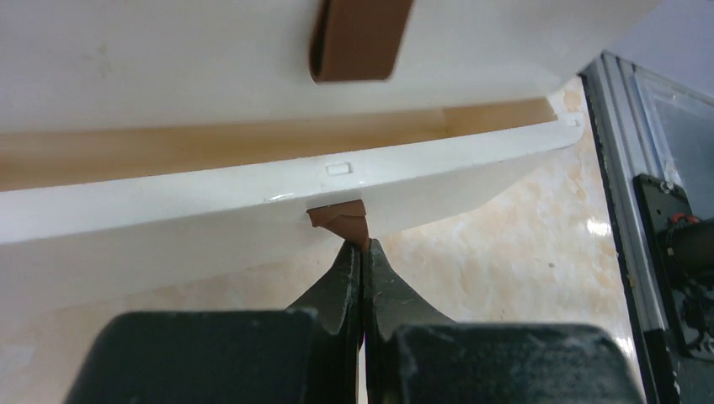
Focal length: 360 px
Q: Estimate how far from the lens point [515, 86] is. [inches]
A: Roughly 6.0 in.
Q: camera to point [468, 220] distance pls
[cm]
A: Roughly 32.2 cm.
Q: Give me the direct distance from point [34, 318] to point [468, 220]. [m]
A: Roughly 0.304 m.
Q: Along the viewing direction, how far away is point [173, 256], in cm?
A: Roughly 12.4 cm.
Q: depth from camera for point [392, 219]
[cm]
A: Roughly 17.4 cm.
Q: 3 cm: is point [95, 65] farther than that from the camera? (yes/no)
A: Yes.
